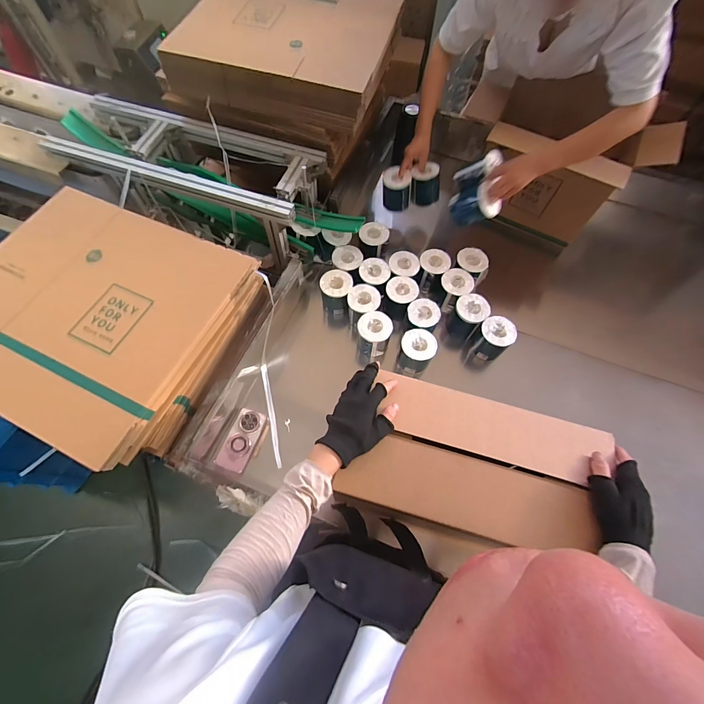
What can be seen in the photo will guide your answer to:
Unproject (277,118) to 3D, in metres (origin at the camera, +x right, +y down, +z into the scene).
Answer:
(-0.227, -0.706, 1.050)

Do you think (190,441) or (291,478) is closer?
(291,478)

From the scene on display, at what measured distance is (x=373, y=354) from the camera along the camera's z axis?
106.0 cm

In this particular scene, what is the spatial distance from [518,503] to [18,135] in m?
1.704

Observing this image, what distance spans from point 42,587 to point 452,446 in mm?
2059

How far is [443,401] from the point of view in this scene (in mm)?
543

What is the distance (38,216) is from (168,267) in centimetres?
40.0

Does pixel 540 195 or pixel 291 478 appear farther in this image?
pixel 540 195

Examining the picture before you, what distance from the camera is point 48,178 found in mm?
1064

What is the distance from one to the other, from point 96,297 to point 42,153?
64.4cm

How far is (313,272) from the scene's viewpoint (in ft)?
4.036

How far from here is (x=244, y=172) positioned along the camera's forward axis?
149.3 centimetres

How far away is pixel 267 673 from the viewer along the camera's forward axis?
0.191 m

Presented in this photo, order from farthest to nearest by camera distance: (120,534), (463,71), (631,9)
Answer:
1. (463,71)
2. (120,534)
3. (631,9)

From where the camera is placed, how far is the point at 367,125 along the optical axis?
4.194ft

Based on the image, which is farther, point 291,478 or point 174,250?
point 174,250

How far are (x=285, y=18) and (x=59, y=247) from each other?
0.932 meters

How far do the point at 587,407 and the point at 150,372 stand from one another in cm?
140.9

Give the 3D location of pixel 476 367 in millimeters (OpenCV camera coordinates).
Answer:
(410, 51, 1147)

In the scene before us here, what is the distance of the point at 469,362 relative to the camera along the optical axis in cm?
114.9

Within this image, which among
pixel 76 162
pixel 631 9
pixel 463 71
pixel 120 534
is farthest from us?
pixel 463 71

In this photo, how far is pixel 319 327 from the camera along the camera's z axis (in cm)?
126.8

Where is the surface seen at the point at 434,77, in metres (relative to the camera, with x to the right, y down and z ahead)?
(0.253, -0.840, 1.061)
